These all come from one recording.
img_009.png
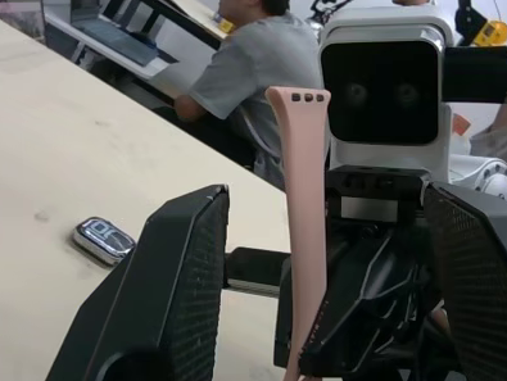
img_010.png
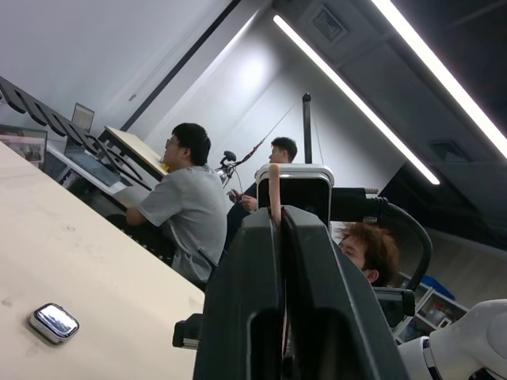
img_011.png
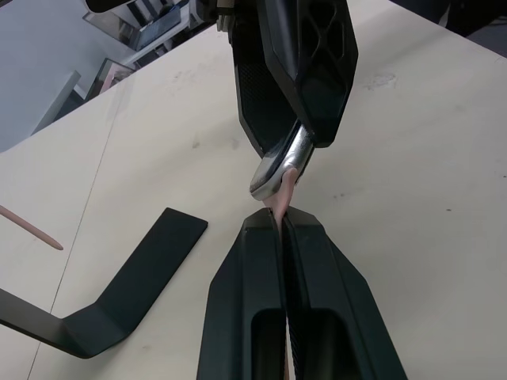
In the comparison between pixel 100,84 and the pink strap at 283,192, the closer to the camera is the pink strap at 283,192.
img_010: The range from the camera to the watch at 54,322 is 26.5 cm.
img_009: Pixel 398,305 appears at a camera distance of 14.2 cm.
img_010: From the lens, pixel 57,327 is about 26.4 cm away.
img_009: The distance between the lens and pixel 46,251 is 29.9 cm.
